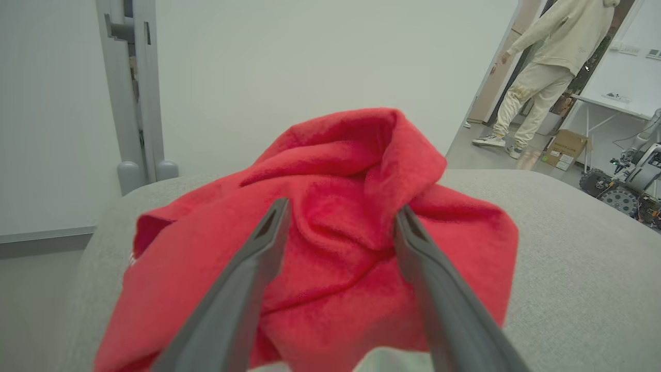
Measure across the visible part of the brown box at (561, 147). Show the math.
Physical size ≈ 30.7 cm
Opposite edges: (551, 139), (576, 158)
Size in pixels = √((576 - 551)² + (158 - 139)²) = 31 px
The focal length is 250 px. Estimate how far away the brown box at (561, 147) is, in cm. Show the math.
Depth = focal length · physical size / size in pixels = 250 · 30.7 / 31 = 247.6 cm
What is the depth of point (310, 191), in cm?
12.9
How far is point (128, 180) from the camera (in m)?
0.533
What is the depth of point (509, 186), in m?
0.562
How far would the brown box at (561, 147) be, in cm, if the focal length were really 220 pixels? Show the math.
Depth = focal length · physical size / size in pixels = 220 · 30.7 / 31 = 217.9 cm
